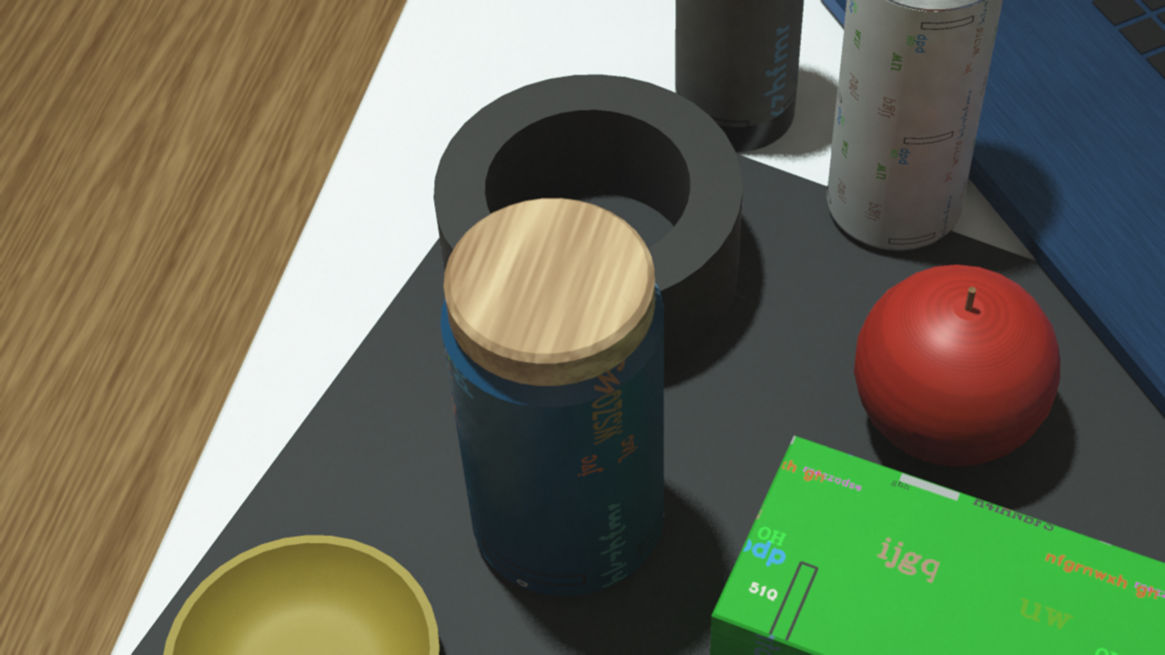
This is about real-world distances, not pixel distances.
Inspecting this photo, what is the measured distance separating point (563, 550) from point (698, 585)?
0.189 feet

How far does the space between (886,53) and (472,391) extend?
0.199 metres

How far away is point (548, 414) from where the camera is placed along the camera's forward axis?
544mm

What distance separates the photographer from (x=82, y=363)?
1.610m

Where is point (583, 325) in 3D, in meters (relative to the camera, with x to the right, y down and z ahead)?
(0.000, -0.001, 0.533)

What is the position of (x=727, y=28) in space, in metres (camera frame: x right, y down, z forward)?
(0.055, -0.113, 0.703)

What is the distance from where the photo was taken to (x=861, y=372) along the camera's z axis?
0.642 m

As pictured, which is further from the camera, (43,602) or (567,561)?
(43,602)

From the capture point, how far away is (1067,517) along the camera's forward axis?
0.649 metres

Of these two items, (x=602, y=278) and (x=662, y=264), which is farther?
(x=662, y=264)

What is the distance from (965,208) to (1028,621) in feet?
0.797

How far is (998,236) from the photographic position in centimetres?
72.8

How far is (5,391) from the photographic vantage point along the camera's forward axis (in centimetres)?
159.5

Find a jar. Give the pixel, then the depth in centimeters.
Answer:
[558,393], 54.0 centimeters

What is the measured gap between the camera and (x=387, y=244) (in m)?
0.736

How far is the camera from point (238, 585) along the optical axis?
24.71 inches

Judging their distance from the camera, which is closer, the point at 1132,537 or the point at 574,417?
the point at 574,417

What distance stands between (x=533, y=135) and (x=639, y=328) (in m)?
0.191
